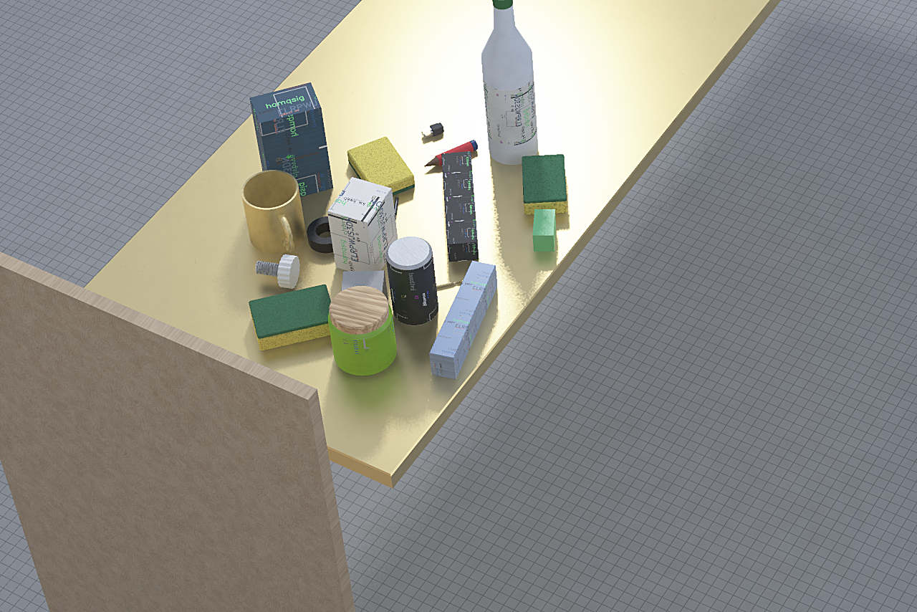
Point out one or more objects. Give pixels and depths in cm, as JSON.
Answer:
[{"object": "box", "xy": [460, 206], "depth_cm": 354.1}]

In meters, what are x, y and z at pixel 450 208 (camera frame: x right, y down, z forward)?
(-0.012, -0.144, 3.541)

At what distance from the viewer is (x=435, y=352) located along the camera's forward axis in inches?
131.19

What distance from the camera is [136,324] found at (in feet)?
9.983

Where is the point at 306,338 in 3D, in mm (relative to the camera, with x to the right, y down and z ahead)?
(-216, 46, 3422)

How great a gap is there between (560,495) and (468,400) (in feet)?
0.940

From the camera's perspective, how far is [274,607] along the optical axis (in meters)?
3.353

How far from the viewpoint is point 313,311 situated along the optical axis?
3423mm

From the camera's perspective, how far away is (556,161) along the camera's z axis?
3603mm

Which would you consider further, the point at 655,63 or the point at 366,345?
the point at 655,63

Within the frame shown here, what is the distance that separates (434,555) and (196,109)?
4.326 feet

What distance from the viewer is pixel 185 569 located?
3.428 m

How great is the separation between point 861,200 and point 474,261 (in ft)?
5.028

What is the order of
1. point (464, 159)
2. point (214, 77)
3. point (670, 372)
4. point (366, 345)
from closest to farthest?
point (366, 345)
point (464, 159)
point (670, 372)
point (214, 77)

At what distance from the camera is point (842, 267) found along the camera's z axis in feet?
15.220

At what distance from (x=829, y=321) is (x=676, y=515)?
0.549 meters

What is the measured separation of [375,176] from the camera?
361.5 centimetres

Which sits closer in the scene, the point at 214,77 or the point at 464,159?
the point at 464,159
